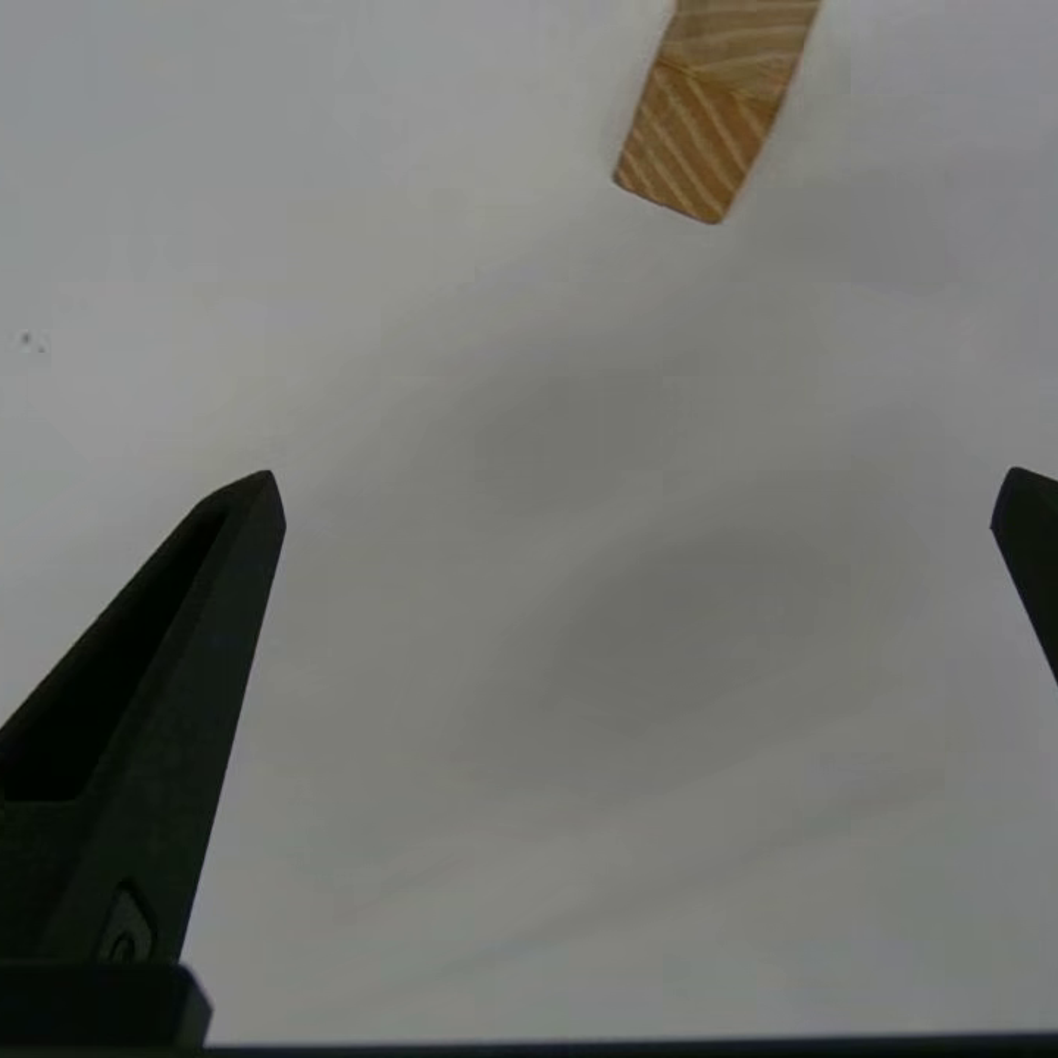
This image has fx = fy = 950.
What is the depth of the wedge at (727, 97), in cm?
17.3
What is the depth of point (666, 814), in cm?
26.4
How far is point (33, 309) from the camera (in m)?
0.223
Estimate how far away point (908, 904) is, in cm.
26.9
